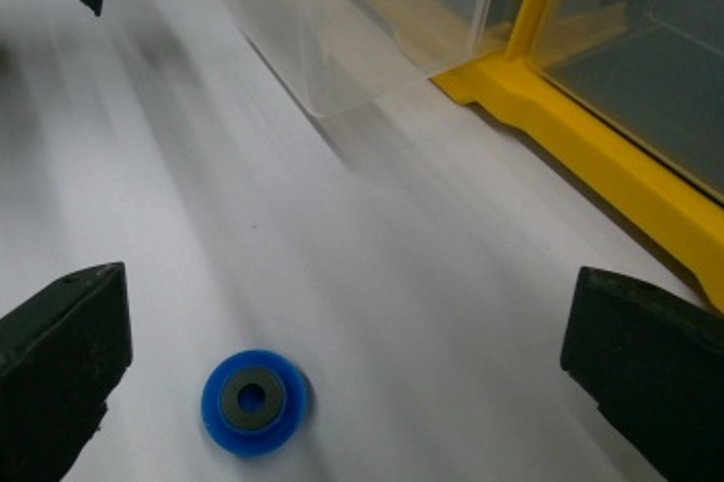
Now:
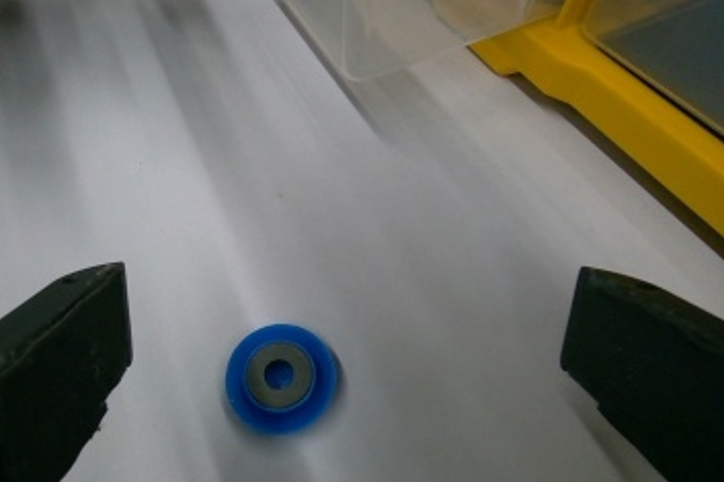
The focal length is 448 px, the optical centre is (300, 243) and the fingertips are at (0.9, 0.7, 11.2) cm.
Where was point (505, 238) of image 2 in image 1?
[470, 258]
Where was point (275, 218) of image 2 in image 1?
[249, 248]
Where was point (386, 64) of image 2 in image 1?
[354, 98]
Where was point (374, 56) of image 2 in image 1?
[341, 91]
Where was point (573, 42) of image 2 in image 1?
[521, 73]
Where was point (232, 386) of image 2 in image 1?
[208, 410]
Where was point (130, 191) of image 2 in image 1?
[111, 227]
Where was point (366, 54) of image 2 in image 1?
[333, 90]
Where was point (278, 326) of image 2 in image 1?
[250, 353]
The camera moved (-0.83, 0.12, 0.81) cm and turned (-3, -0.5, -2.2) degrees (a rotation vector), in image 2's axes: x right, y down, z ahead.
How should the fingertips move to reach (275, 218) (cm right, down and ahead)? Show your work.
In image 1: (249, 248)
Lens distortion: small
With the camera's turn undone = (249, 248) rotated by (3, 0.5, 2.2) degrees = (253, 223)
Shift in x = 253 - 275 = -22 px
Pixels from centre = 253 - 300 = -47 px
Depth = (focal length * move right - pixels from centre * move ahead) / shift = (448 * (-0.83) - (-47) * 0.81) / (-22) = (-371.84 - (-38.07)) / (-22) = -333.77 / (-22) = 15.2 cm
Right of the camera = (x - centre x) * depth / focal length = (275 - 300) * 15.2 / 448 = -0.8 cm
Down from the camera = (y - centre y) * depth / focal length = (218 - 243) * 15.2 / 448 = -0.8 cm
From the fingertips = (right, down, depth) - fingertips = (-0.8, -0.8, 15.2) - (0.9, 0.7, 11.2) = (-1.7, -1.5, 4.0) cm
Between the fingers? no
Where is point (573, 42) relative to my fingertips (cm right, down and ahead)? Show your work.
In image 1: (521, 73)
Lens distortion: small
With the camera's turn undone = (521, 73) rotated by (3, 0.5, 2.2) degrees = (538, 54)
Shift in x = 538 - 573 = -35 px
Pixels from centre = 538 - 300 = 238 px
Depth = (focal length * move right - pixels from centre * move ahead) / shift = (448 * (-0.83) - 238 * 0.81) / (-35) = (-371.84 - 192.78) / (-35) = -564.62 / (-35) = 16.1 cm
Right of the camera = (x - centre x) * depth / focal length = (573 - 300) * 16.1 / 448 = 9.8 cm
Down from the camera = (y - centre y) * depth / focal length = (42 - 243) * 16.1 / 448 = -7.2 cm
From the fingertips = (right, down, depth) - fingertips = (9.8, -7.2, 16.1) - (0.9, 0.7, 11.2) = (8.9, -7.9, 4.9) cm
Between the fingers? no
